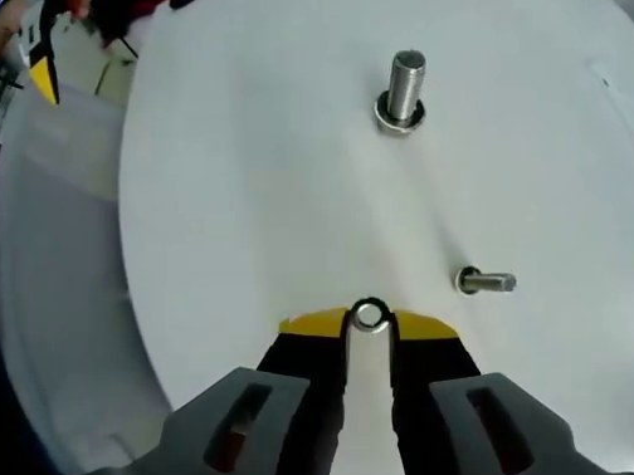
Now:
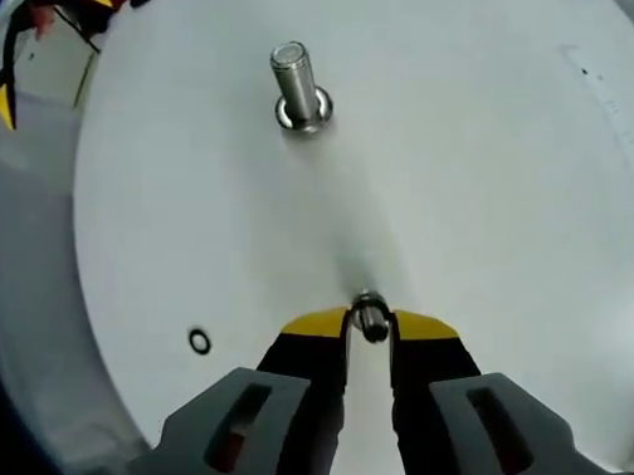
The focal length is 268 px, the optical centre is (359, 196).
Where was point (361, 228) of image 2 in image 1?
[452, 212]
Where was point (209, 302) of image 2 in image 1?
[306, 290]
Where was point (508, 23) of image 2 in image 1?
[540, 39]
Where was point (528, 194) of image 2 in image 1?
[571, 184]
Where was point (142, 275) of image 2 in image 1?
[219, 270]
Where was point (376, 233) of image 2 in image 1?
[465, 216]
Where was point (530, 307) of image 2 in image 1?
[579, 278]
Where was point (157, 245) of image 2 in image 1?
[241, 237]
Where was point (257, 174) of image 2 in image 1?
[354, 166]
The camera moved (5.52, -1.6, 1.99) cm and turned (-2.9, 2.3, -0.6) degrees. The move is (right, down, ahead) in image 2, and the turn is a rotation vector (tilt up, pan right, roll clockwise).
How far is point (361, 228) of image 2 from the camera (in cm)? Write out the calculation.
Match in image 1: (452, 212)
Lens distortion: small
Without the rotation = (452, 212) rotated by (2.9, -2.3, 0.6) degrees = (440, 199)
Parallax in x = 440 − 361 = 79 px
Pixels from centre = 440 − 359 = 81 px
Depth = (focal length × move right − pixels from centre × move ahead) / parallax = (268 × 5.52 − 81 × 1.99) / 79 = (1479.36 − 161.19) / 79 = 1318.17 / 79 = 16.7 cm
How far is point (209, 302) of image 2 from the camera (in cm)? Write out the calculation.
Match in image 1: (306, 290)
Lens distortion: too large to triangulate
Depth by eye ≈ 14.3 cm
